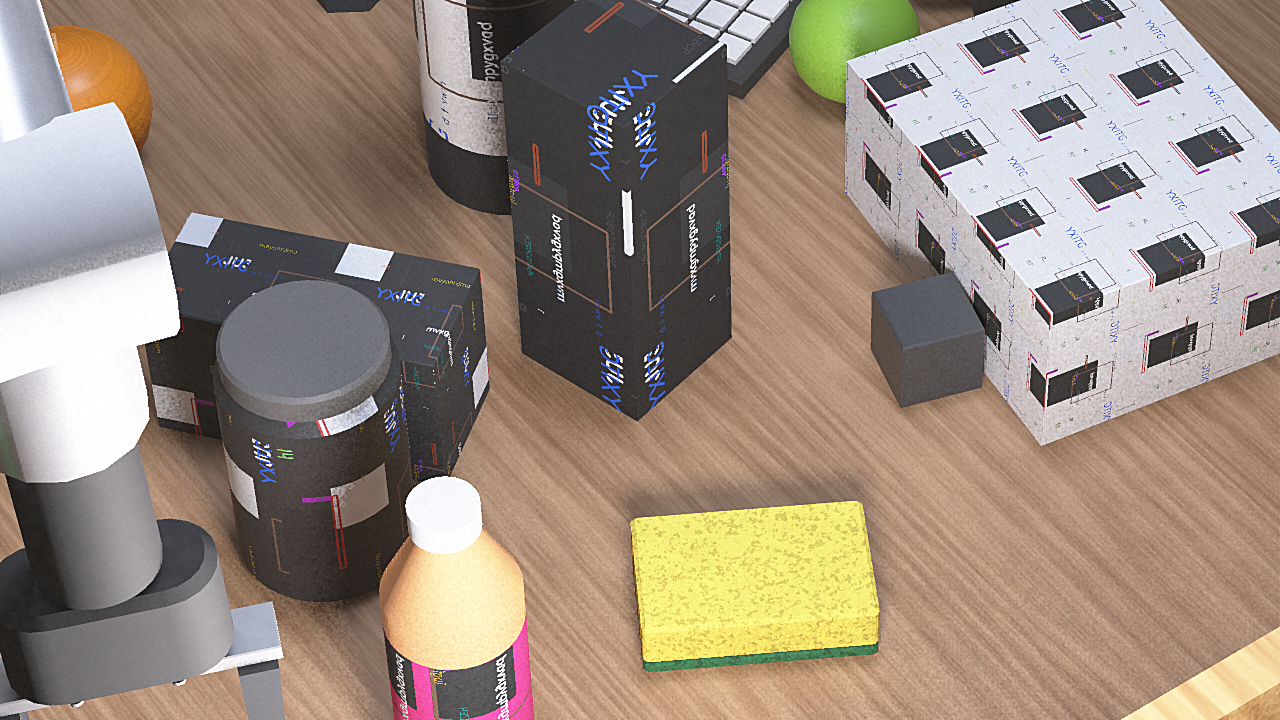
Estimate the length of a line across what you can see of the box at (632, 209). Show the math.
Actual size ≈ 10.0 cm
Edges: (512, 212), (729, 208)
Size in the image = √((729 - 512)² + (212 - 208)²) = 217 px
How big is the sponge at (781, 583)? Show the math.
Actual size ≈ 10.5 cm
Edges: (636, 595), (873, 576)
Size in the image = √((873 - 636)² + (595 - 576)²) = 238 px
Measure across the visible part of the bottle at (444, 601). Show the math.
Actual size ≈ 5.8 cm
Edges: (381, 607), (523, 595)
Size in the image = √((523 - 381)² + (607 - 595)²) = 143 px
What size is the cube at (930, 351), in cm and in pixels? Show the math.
Actual size ≈ 5.5 cm
Edges: (913, 282), (942, 397)
Size in the image = √((942 - 913)² + (397 - 282)²) = 119 px
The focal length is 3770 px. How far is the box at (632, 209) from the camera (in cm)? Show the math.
Depth = focal length · actual size / size in the image = 3770 · 10.0 / 217 = 173.7 cm
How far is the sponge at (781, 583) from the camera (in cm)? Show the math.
Depth = focal length · actual size / size in the image = 3770 · 10.5 / 238 = 166.3 cm
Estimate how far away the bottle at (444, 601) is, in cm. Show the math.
Depth = focal length · actual size / size in the image = 3770 · 5.8 / 143 = 152.9 cm
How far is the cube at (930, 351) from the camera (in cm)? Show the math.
Depth = focal length · actual size / size in the image = 3770 · 5.5 / 119 = 174.2 cm
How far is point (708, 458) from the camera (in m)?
1.750
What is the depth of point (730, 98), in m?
1.923
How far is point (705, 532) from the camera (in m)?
1.679
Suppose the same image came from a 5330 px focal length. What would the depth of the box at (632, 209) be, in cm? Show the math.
Depth = focal length · actual size / size in the image = 5330 · 10.0 / 217 = 245.6 cm
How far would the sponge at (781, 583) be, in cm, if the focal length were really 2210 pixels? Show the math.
Depth = focal length · actual size / size in the image = 2210 · 10.5 / 238 = 97.5 cm
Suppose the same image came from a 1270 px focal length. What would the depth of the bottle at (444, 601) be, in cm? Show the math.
Depth = focal length · actual size / size in the image = 1270 · 5.8 / 143 = 51.5 cm
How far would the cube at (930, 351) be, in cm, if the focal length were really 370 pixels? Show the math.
Depth = focal length · actual size / size in the image = 370 · 5.5 / 119 = 17.1 cm
